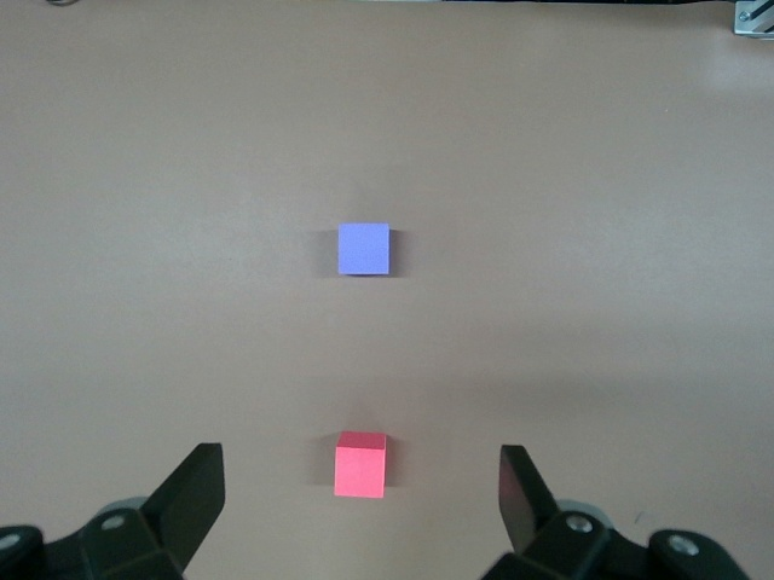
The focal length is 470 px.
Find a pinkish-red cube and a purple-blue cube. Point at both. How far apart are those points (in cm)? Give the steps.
Pinkish-red cube: pixel (360, 464), depth ≈ 57.2 cm
Purple-blue cube: pixel (364, 250), depth ≈ 56.1 cm
Offset across the image ≈ 26.1 cm
Depth offset = 57.2 − 56.1 = 1.1 cm
Straight-line distance = √(offset across the image² + depth offset²) = √(26.1² + 1.1²) = 26.1 cm
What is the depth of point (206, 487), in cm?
13.8
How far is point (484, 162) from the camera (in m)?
0.62
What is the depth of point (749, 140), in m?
0.61
